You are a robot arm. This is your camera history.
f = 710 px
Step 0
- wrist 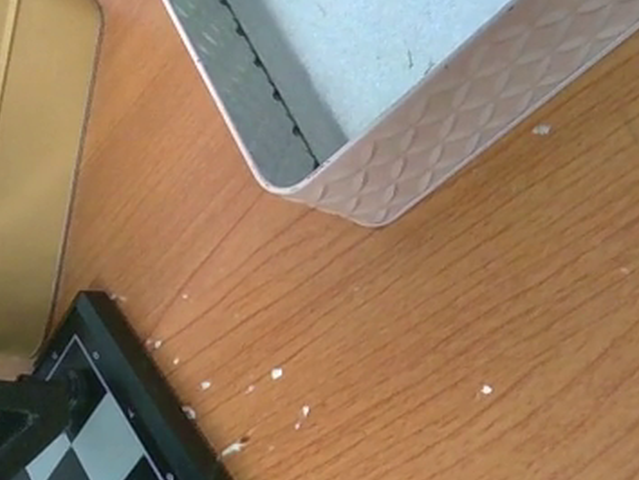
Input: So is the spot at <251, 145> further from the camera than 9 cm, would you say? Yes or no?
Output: yes
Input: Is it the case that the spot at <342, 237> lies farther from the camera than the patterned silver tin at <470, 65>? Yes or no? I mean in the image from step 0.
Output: yes
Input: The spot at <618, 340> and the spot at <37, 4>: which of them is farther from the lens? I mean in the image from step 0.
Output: spot at <37, 4>
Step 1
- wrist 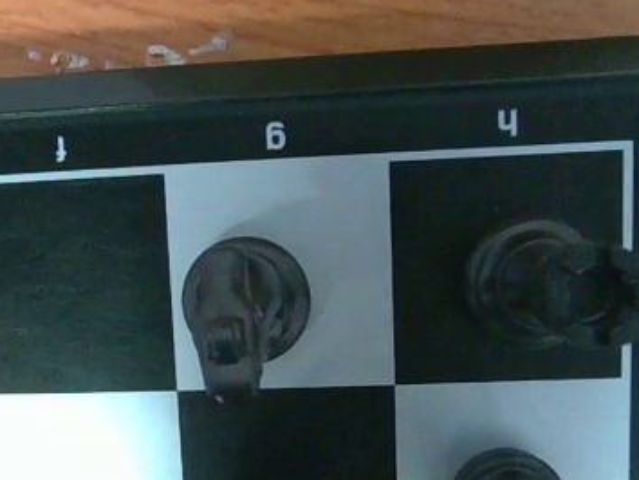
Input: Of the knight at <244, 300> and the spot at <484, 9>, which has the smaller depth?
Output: knight at <244, 300>
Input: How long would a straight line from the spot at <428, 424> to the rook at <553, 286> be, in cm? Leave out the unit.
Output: 3.6
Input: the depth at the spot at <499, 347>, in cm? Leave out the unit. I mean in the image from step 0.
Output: 20.5
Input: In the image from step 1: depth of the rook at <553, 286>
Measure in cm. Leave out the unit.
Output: 7.4
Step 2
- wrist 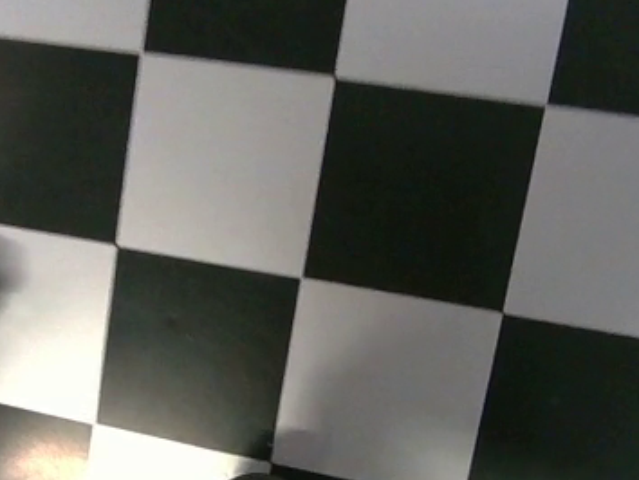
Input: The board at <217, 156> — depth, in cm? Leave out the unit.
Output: 11.4
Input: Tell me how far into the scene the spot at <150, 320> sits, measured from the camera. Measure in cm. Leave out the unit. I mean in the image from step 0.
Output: 28.7
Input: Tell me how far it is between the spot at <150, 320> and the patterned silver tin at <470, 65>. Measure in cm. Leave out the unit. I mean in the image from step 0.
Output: 17.0
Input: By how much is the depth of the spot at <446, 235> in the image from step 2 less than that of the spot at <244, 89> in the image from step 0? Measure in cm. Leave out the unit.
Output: 12.4
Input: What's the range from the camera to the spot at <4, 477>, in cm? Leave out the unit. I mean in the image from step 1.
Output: 10.1
